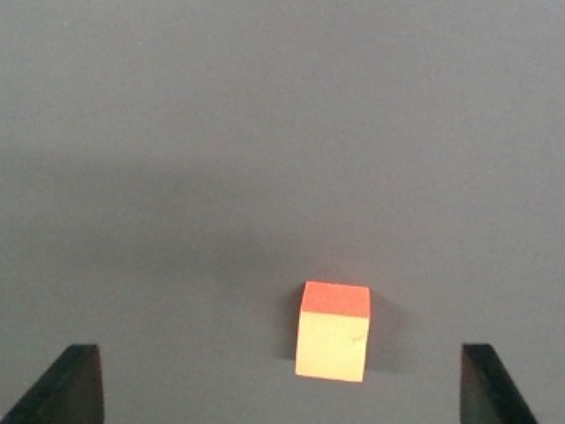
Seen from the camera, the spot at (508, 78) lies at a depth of 51 centimeters.
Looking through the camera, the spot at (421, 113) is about 53 centimeters away.
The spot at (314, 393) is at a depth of 62 centimeters.
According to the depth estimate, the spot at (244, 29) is 52 centimeters from the camera.
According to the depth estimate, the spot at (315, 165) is 55 centimeters from the camera.
